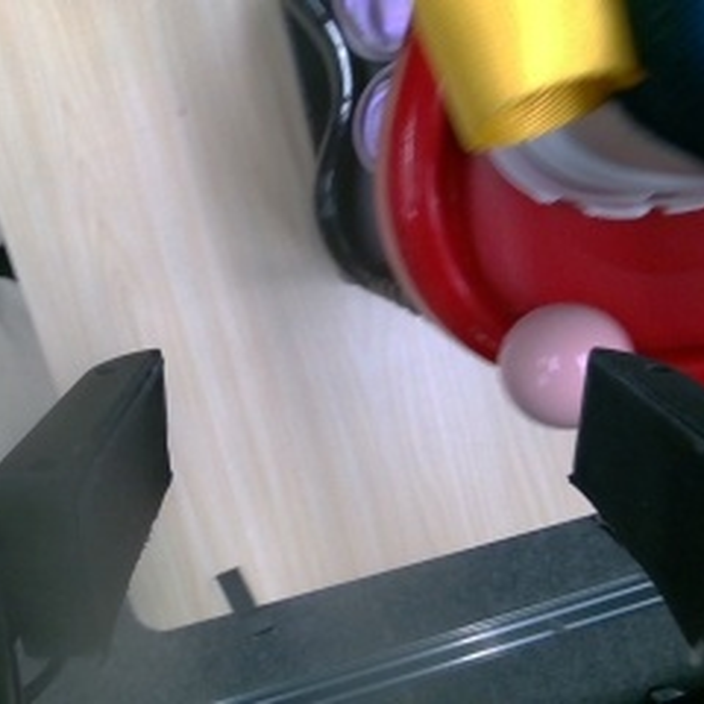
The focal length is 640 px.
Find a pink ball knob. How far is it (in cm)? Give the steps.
Position in the image: (550, 359)
Opposite edges: (521, 408), (593, 308)
Span in the image = sqrt((593 - 521)**2 + (408 - 308)**2) = 123 px
True span ~ 3.1 cm
Distance from the camera = focal length * true span / span in the image = 640 * 3.1 / 123 = 16.1 cm
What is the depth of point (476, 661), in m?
1.357
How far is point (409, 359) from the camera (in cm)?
50.0
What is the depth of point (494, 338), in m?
0.176
